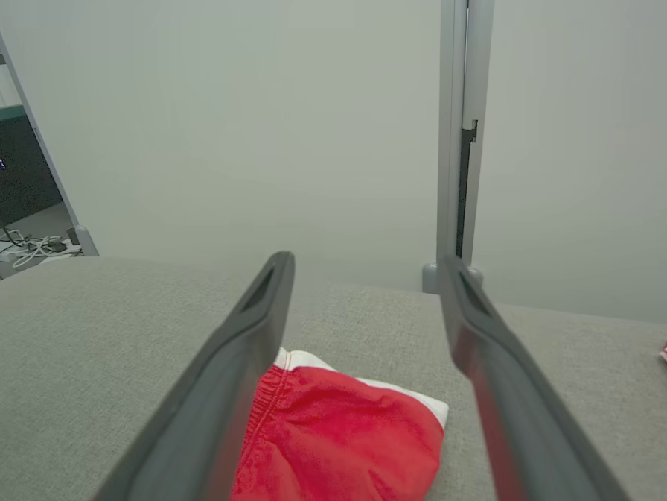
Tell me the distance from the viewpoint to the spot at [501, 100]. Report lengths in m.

Approximately 0.509 m.

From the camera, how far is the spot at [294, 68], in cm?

Its depth is about 61.7 cm.

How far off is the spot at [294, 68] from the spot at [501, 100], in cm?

Somewhere around 34.1 cm.

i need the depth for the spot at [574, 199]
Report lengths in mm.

It's about 530 mm away.

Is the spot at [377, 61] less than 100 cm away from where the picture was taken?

yes

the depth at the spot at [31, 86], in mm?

It's 900 mm away.

